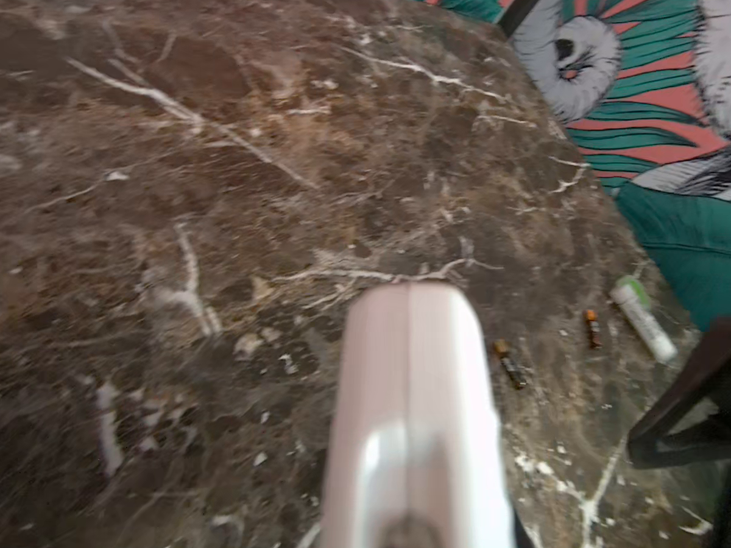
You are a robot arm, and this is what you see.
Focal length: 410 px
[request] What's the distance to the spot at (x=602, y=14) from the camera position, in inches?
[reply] 24.6 inches
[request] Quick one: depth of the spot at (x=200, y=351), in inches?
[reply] 9.8 inches
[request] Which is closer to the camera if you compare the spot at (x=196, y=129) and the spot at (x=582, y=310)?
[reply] the spot at (x=196, y=129)
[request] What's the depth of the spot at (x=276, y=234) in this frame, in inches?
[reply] 11.9 inches
